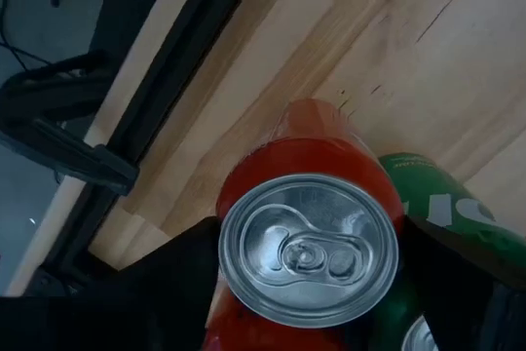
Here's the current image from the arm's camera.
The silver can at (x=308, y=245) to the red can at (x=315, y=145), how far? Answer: They're about 0.029 meters apart.
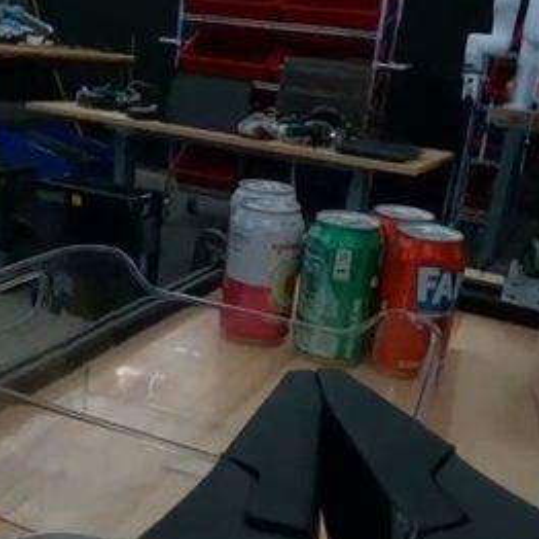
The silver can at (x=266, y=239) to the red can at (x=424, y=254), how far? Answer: They're about 0.128 meters apart.
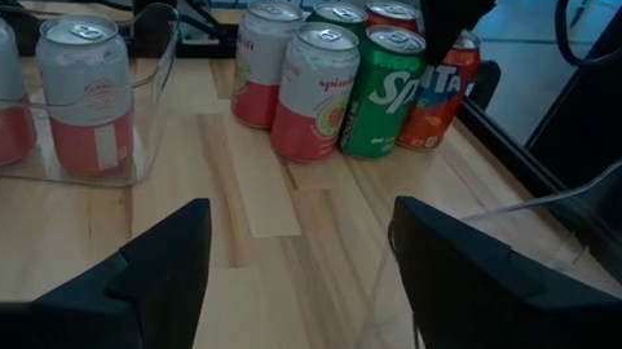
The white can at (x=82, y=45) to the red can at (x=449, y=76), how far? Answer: They're about 0.321 meters apart.
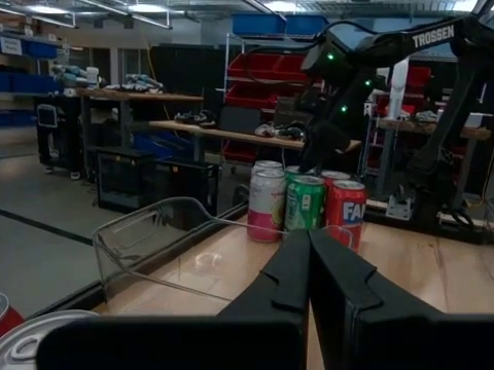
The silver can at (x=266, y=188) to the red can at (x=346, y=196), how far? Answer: They're about 0.133 meters apart.
